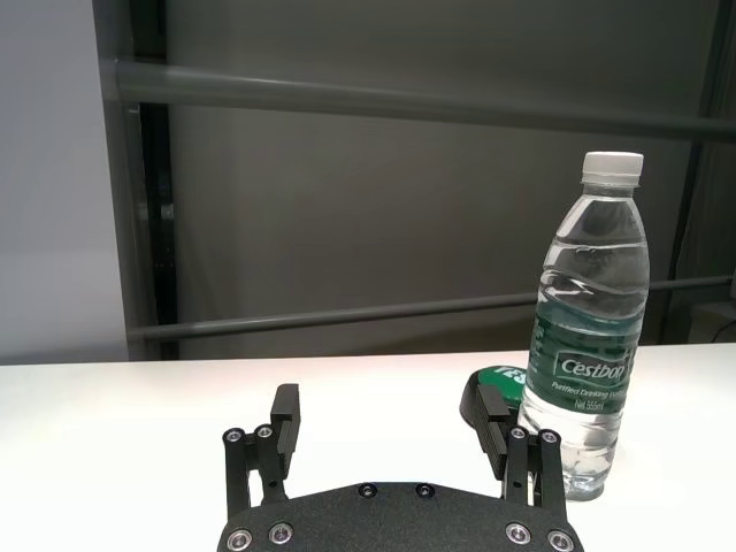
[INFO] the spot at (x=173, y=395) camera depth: 42 centimetres
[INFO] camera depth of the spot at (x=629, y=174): 26 centimetres
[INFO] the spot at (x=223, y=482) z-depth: 31 centimetres
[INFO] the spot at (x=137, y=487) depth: 30 centimetres
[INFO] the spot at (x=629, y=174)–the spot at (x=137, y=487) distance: 37 centimetres
